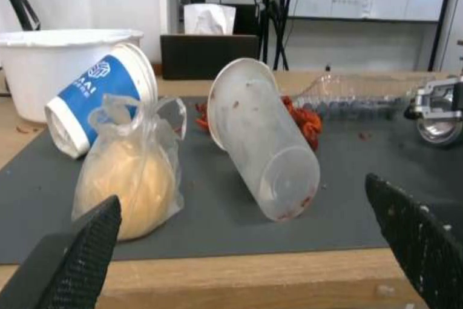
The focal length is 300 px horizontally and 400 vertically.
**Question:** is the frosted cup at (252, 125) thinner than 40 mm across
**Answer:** No.

